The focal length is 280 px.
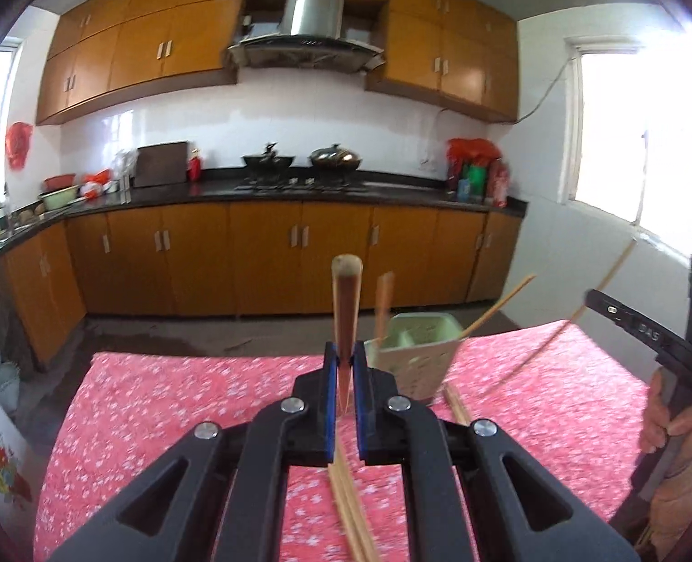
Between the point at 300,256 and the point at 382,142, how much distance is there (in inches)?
42.37

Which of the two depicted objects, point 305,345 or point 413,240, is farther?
point 413,240

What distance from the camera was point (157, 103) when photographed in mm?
1336

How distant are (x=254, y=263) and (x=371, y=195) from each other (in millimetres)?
729

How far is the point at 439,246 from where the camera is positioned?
1662 millimetres

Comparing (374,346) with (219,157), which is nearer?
(374,346)

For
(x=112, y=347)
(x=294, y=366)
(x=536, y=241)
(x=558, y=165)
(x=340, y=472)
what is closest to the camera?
(x=340, y=472)

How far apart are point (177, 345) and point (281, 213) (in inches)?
36.18

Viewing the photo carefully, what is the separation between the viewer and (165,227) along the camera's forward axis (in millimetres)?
1233

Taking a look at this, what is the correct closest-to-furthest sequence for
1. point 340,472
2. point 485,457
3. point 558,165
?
point 485,457 < point 340,472 < point 558,165

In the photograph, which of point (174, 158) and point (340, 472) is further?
point (174, 158)

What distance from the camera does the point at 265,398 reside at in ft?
1.256

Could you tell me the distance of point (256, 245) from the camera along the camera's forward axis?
4.617ft

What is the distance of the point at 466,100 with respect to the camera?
4.812 feet

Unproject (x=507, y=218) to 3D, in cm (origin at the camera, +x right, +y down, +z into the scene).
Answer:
(112.0, -43.9, 168.3)

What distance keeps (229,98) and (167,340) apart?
159.6cm

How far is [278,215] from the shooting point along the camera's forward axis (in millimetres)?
1366

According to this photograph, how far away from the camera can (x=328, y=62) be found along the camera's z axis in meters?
1.392

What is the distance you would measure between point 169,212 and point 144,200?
18.4 cm

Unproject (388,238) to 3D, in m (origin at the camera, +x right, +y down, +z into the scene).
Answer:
(0.242, -0.244, 1.563)

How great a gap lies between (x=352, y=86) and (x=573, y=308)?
6.844 feet

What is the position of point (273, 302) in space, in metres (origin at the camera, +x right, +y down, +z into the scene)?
(-0.417, 0.122, 1.577)

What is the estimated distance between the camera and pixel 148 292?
1.357 meters
